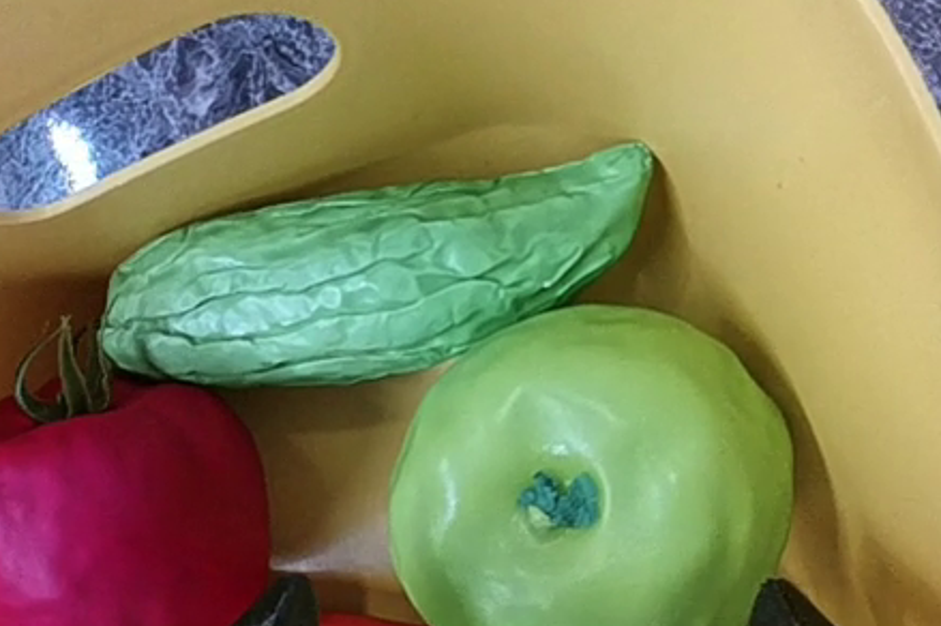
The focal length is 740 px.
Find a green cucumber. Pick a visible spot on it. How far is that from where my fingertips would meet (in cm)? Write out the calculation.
Where the fingertips would meet: at (533, 621), depth ≈ 9.4 cm
Green cucumber: at (371, 284), depth ≈ 13.9 cm
Forward = object depth − fingertip depth = 13.9 − 9.4 = 4.5 cm
Right of the fingertips ≈ -3.1 cm
Down from the fingertips ≈ -4.5 cm
Total distance = √(forward² + right² + down²) = √(4.5² + (-3.1)² + (-4.5)²) = 7.1 cm
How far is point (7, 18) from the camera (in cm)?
7.8
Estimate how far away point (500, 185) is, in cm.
14.5
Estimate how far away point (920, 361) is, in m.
0.077
